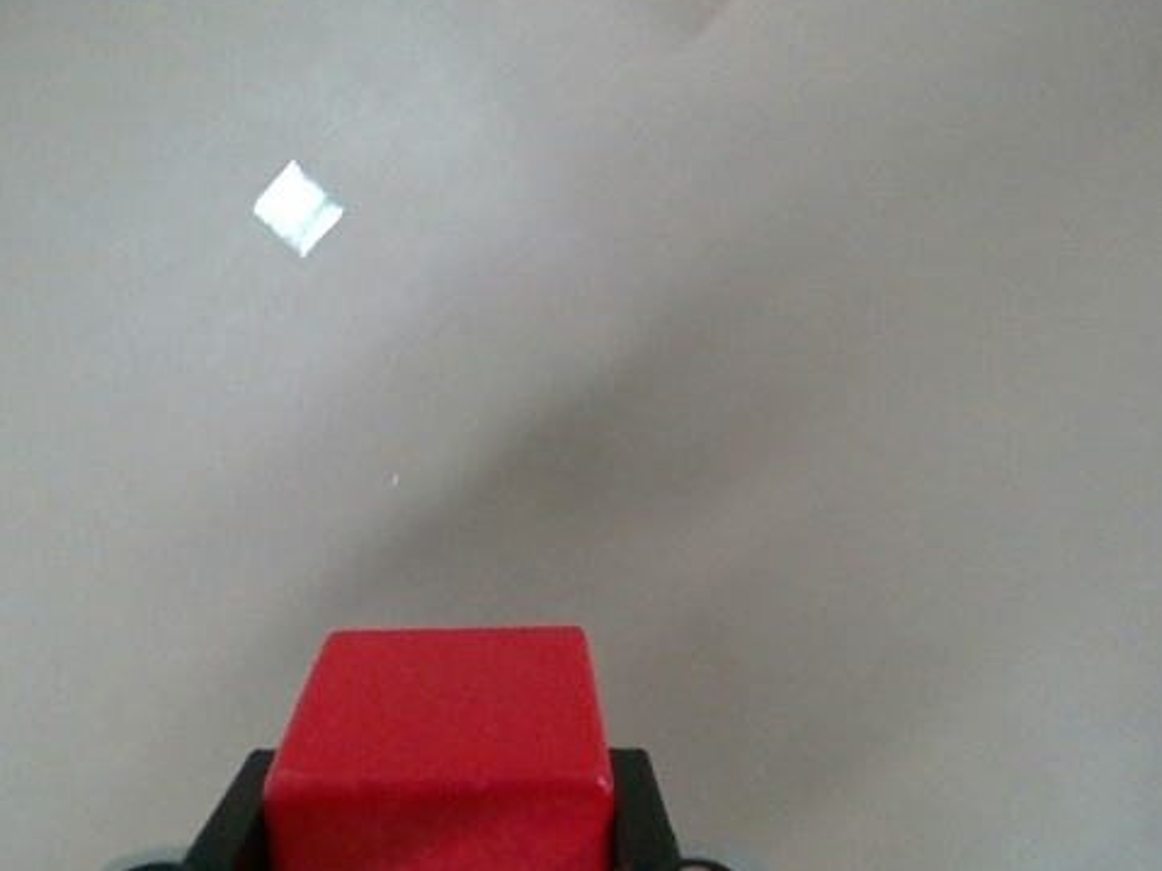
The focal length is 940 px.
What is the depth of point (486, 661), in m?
0.164
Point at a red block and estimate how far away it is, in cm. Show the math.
Position in the image: (440, 797)
Edge pixels: (268, 821), (610, 821)
Apparent span = 610 − 268 = 342 px
True span ≈ 4.8 cm
Depth = focal length × true span ÷ apparent span = 940 × 4.8 ÷ 342 = 13.2 cm
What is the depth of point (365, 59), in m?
0.397
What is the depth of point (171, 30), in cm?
38.7
